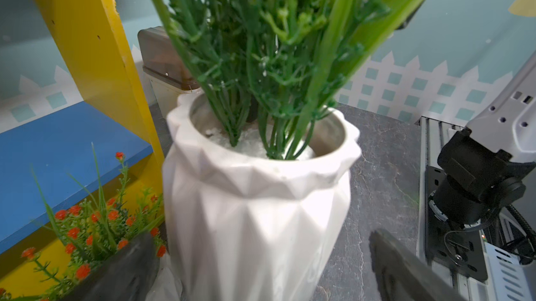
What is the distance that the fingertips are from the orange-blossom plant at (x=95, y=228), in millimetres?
Around 173 mm to the orange-blossom plant at (x=95, y=228).

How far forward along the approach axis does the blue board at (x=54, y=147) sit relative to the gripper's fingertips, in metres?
Roughly 0.177 m.

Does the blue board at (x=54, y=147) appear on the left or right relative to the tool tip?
My answer: left.

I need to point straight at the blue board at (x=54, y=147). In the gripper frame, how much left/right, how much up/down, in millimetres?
You'd move 272 mm left and 66 mm down.

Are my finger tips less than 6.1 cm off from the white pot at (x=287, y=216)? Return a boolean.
True

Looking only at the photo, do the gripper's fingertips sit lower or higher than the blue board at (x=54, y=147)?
In the photo, the gripper's fingertips appear lower than the blue board at (x=54, y=147).

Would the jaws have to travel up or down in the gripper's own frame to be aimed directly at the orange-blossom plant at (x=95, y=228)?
You'd move down.

